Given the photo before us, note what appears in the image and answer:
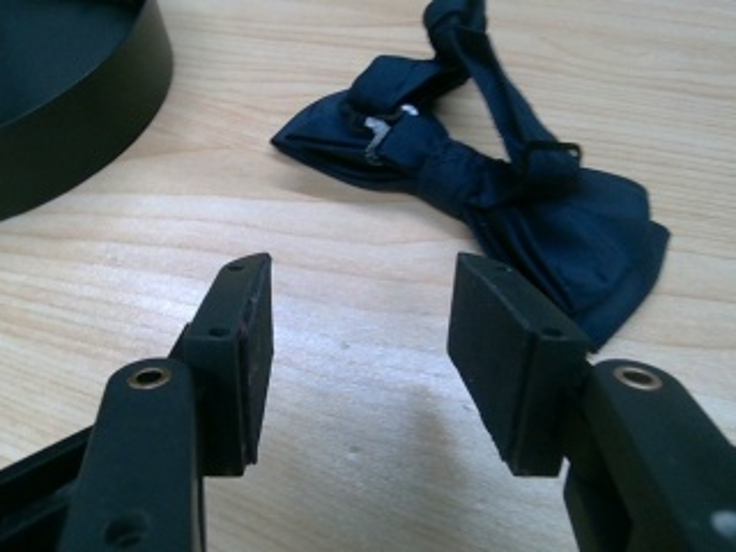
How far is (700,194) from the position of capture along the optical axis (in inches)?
6.48

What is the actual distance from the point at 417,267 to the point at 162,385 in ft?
0.304

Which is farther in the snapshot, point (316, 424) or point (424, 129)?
point (424, 129)

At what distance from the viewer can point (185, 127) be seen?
0.175m

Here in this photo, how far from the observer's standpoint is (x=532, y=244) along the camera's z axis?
12.9cm

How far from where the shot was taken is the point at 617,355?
13.2 centimetres

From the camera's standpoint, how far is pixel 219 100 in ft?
0.604

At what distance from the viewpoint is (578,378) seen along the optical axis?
0.241 feet

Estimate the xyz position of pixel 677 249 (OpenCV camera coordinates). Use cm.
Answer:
(8.8, -0.8, 15.2)

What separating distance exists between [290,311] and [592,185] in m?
0.091

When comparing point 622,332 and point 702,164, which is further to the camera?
point 702,164

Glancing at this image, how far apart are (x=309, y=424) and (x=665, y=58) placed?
7.73 inches

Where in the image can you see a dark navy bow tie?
[477,162]

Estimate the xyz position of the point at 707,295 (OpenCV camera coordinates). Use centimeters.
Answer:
(9.1, 0.5, 14.4)

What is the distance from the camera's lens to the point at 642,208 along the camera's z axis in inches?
5.73

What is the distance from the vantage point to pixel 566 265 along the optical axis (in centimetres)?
12.9

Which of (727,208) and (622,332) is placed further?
(727,208)

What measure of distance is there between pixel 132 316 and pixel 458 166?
0.100m
